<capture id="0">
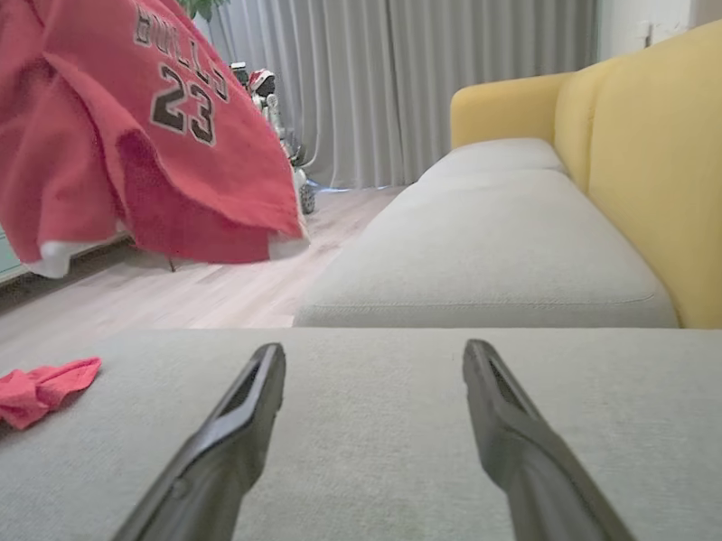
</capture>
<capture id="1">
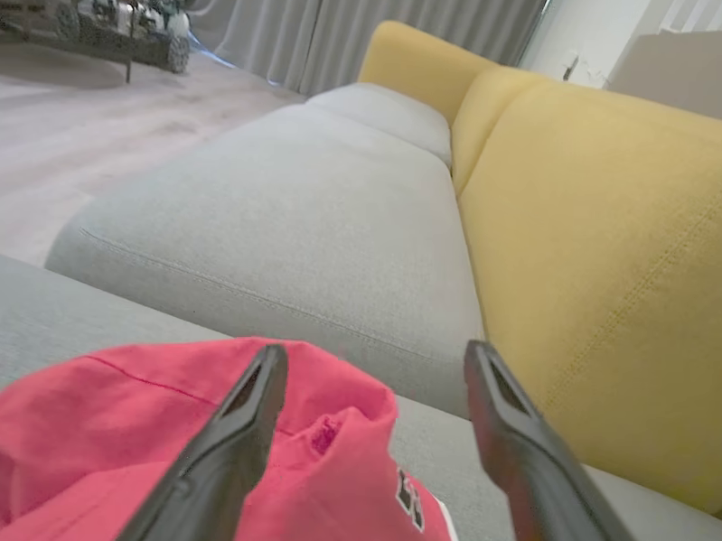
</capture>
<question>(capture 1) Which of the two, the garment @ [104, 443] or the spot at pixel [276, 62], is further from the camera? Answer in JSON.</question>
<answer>{"answer": "spot at pixel [276, 62]"}</answer>
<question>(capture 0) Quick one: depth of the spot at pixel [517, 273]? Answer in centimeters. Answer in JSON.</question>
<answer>{"answer_cm": 64.5}</answer>
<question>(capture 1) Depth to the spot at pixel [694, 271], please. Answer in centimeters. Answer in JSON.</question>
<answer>{"answer_cm": 37.8}</answer>
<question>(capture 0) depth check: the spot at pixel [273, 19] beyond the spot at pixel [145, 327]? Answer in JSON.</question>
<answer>{"answer": true}</answer>
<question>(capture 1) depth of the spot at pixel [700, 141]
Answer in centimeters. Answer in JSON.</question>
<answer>{"answer_cm": 44.1}</answer>
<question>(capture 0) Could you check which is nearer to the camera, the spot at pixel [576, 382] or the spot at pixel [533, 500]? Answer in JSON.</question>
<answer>{"answer": "spot at pixel [533, 500]"}</answer>
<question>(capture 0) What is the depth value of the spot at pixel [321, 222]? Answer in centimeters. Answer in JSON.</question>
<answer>{"answer_cm": 279.6}</answer>
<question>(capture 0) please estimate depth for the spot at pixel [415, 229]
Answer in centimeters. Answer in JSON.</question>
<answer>{"answer_cm": 90.2}</answer>
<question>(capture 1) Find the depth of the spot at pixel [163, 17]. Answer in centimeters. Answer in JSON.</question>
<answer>{"answer_cm": 246.0}</answer>
